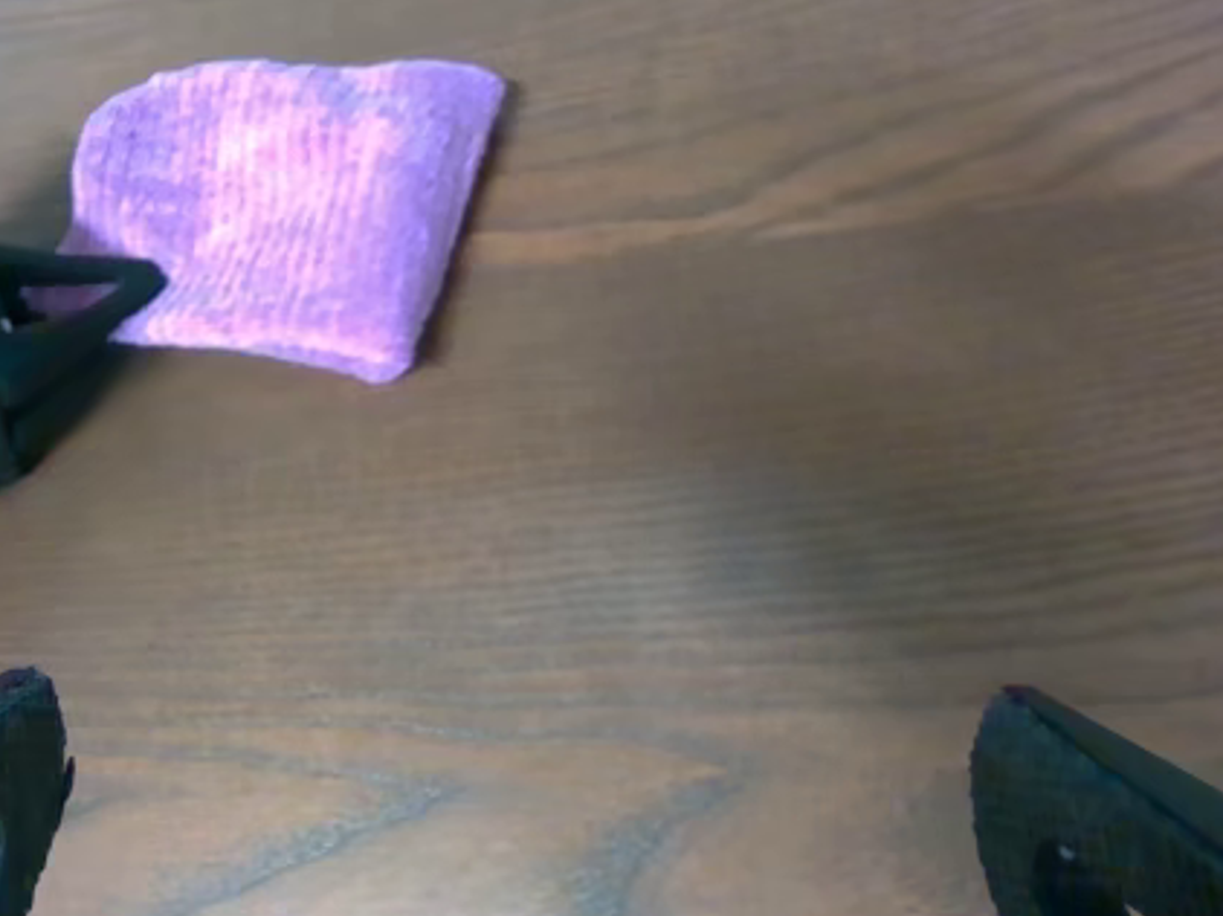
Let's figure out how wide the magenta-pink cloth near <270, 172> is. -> approx. 6.1 inches
